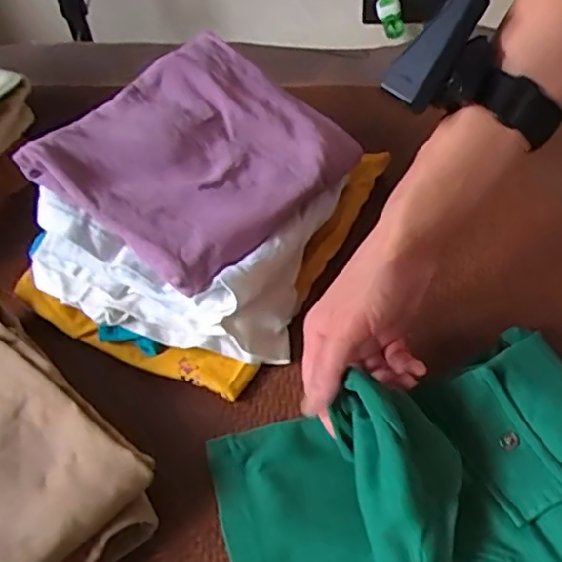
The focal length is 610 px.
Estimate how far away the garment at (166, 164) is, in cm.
44.8
